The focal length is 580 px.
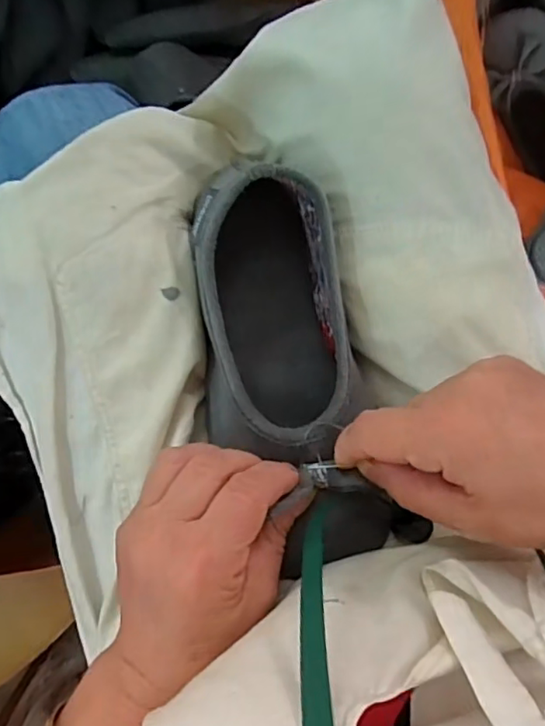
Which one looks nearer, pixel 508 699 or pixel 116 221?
pixel 508 699

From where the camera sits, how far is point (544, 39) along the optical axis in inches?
23.40

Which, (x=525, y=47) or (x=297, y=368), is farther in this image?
(x=525, y=47)

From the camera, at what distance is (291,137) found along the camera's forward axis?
1.096ft

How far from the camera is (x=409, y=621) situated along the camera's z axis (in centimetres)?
23.1

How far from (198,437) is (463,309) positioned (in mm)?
166

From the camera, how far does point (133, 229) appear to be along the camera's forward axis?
0.310 meters

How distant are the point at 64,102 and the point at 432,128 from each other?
0.649 ft

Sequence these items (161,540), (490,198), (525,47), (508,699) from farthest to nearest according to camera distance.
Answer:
(525,47)
(490,198)
(161,540)
(508,699)

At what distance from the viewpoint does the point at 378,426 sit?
25.6cm

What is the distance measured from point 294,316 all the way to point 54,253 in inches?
5.53

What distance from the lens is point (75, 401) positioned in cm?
32.5

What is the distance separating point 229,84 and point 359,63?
0.085 m

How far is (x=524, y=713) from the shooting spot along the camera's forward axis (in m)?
0.184

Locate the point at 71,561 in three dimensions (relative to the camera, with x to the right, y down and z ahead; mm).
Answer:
(-119, 117, 344)

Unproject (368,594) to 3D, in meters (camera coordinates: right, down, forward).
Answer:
(0.042, 0.101, 0.254)

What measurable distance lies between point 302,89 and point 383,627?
27.1cm

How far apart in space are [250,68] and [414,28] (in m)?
0.092

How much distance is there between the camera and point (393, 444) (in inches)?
9.88

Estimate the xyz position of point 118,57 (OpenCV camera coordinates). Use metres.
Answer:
(-0.159, -0.316, 0.602)

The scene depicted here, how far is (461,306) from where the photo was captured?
317 millimetres

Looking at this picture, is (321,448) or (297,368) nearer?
(321,448)

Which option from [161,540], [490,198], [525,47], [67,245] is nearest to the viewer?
[161,540]
